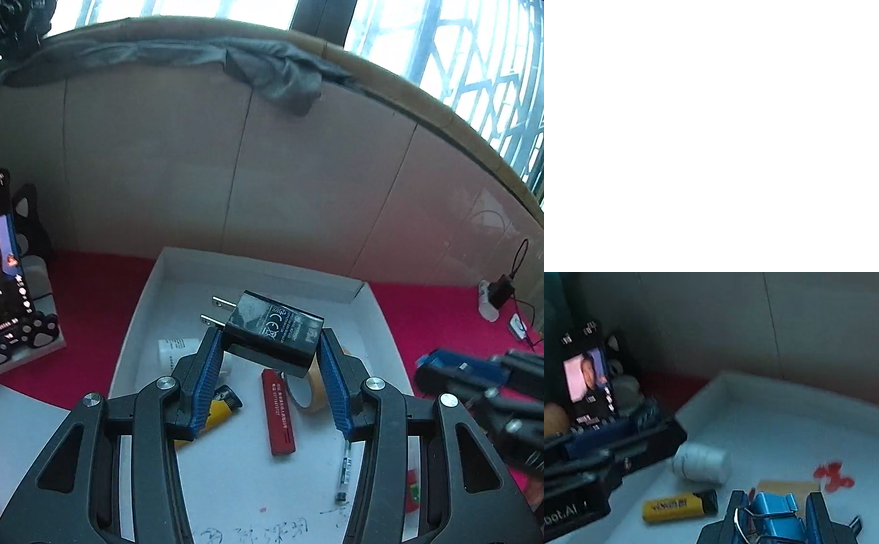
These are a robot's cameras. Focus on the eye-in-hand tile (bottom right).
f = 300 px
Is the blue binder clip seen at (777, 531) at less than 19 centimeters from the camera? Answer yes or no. Yes
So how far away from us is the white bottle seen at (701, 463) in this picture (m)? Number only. 0.280
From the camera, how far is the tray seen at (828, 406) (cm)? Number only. 29.2
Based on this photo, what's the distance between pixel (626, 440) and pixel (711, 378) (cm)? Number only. 29.0
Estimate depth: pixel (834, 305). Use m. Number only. 0.260
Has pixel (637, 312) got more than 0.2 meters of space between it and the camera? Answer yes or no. Yes
